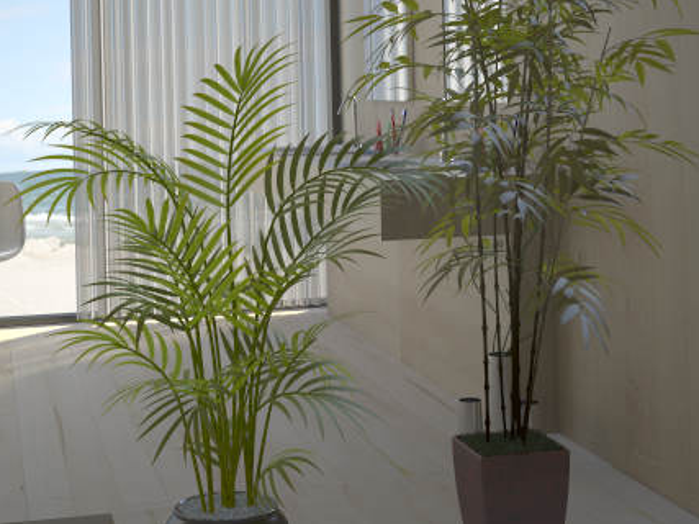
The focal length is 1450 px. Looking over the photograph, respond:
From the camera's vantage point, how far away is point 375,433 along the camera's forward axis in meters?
4.48

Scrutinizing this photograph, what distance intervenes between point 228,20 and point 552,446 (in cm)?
375

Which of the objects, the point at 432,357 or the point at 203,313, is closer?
the point at 203,313

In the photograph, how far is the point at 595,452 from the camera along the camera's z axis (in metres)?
4.17

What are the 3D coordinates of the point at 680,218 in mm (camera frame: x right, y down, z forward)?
(806, -108, 3556)

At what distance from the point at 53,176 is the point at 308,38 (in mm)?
10436

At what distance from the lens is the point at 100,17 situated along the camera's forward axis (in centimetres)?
637

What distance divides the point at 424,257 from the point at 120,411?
118 centimetres

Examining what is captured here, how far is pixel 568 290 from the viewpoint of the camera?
2.99 m

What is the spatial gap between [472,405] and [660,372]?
0.68 m

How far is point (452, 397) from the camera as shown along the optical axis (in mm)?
4948

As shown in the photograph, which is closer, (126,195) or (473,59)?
(473,59)

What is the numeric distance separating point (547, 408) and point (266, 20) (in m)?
2.84

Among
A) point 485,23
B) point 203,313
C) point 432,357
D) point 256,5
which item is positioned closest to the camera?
point 203,313

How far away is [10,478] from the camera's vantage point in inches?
160

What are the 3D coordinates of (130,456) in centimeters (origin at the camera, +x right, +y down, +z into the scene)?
(-63, 55, 428)

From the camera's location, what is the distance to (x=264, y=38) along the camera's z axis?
6608 mm

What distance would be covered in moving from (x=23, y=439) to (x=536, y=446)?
190 centimetres

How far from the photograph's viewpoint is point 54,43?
53.7 ft

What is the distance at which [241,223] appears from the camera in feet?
21.9

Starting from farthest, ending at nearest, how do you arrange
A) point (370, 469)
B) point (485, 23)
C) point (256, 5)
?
point (256, 5) > point (370, 469) > point (485, 23)

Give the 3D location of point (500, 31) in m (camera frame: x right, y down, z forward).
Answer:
(0.31, -0.47, 2.94)
